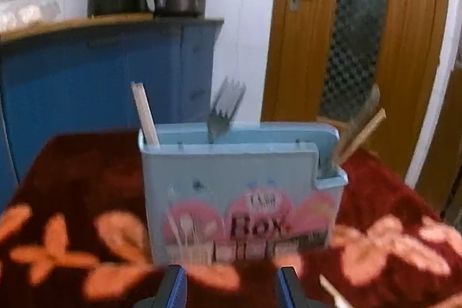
**Question:** Would you say the light blue utensil box is wider than 6 cm?
**Answer:** Yes.

**Question:** Not the pixel distance, the real one: how far is the white chopstick at column 147, row 123 from the light blue utensil box at column 259, row 193? Roughly is fine. Answer in a sentence.
**Answer:** The light blue utensil box at column 259, row 193 lies at a distance from the white chopstick at column 147, row 123 of about 11 cm.

**Question:** Along the viewing direction, how far away is the light blue utensil box? Roughly is fine. Answer in a sentence.
**Answer:** The image puts the light blue utensil box at a depth of 25 cm.

